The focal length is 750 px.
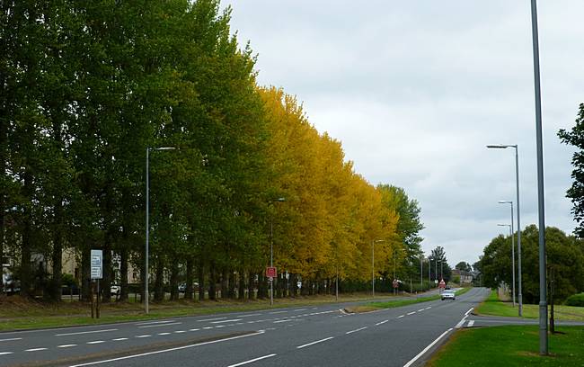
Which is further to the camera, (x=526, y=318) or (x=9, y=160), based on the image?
(x=526, y=318)

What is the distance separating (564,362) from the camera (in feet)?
58.3

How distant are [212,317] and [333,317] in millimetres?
7826

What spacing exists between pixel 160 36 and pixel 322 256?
32245 millimetres

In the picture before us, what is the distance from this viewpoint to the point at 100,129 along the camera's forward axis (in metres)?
40.4

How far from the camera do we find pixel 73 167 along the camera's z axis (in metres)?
37.3

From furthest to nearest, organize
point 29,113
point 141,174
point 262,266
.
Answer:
point 262,266 > point 141,174 > point 29,113

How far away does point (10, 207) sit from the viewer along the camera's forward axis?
37.6 m

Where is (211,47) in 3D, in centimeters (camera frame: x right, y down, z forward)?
(-554, -938, 5134)

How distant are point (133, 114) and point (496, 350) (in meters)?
26.6

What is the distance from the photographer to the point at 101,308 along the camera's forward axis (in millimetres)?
42125

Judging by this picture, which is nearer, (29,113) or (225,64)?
(29,113)

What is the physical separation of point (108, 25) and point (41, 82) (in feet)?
23.6

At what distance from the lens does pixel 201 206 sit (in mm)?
49781

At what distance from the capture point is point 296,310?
2066 inches

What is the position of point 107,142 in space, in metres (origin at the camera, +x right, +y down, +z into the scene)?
(-10.20, -2.26, 41.16)

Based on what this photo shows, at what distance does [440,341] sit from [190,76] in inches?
1130

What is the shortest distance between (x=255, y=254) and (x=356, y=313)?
29.5ft

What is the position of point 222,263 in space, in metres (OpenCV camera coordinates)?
(-4.93, 5.63, 52.75)

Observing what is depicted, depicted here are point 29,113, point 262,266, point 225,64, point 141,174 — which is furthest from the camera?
point 262,266

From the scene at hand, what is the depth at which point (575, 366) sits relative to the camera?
54.3 feet

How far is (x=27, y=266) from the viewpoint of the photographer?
127 feet
